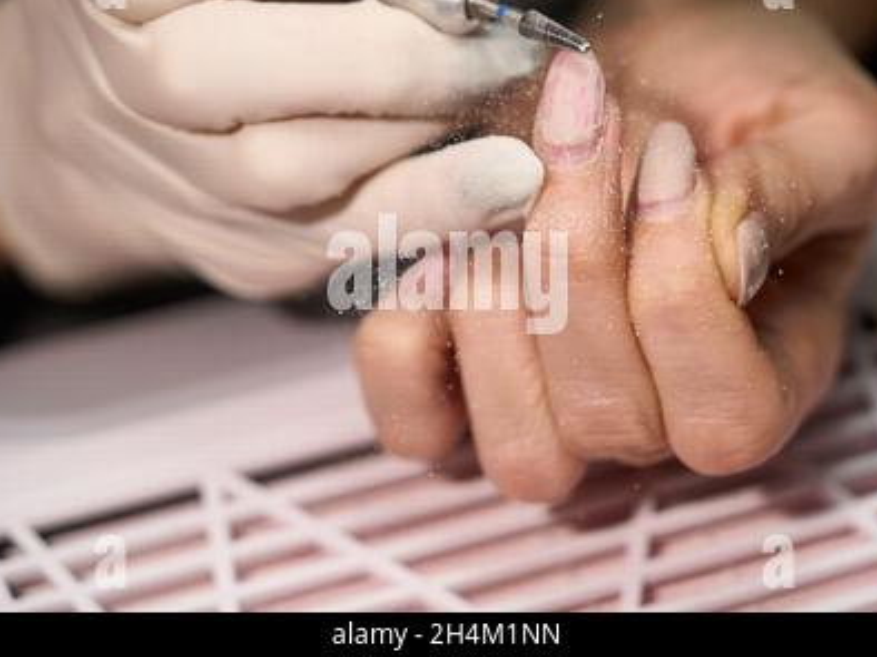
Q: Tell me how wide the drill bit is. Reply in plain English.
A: About 0.4 cm.
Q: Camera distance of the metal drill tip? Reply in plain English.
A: Depth: 29.8 cm.
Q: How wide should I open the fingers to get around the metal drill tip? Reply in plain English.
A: 0.4 cm
